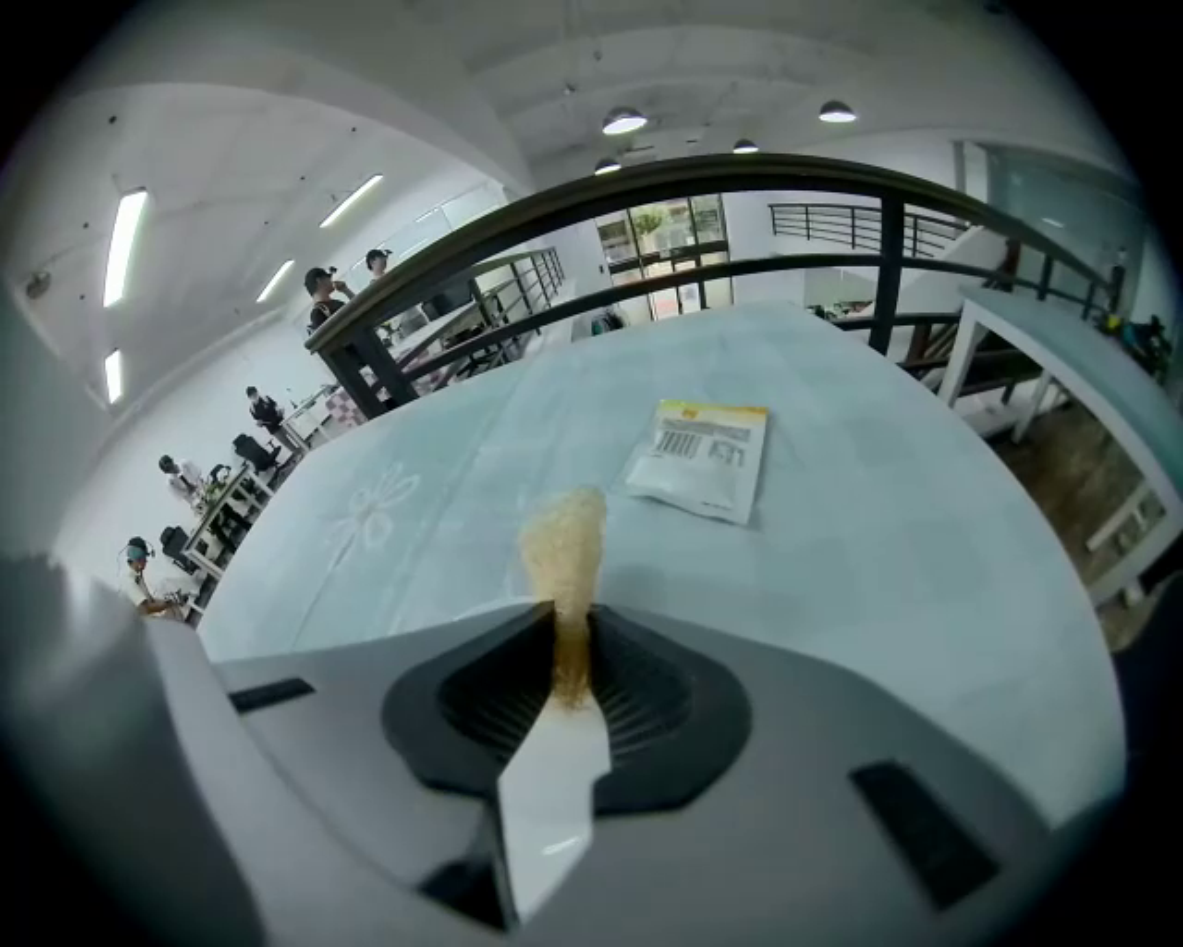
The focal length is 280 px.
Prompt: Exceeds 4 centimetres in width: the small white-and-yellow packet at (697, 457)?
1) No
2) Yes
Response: 2

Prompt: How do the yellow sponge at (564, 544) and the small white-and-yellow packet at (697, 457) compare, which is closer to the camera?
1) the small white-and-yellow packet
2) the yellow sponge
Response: 2

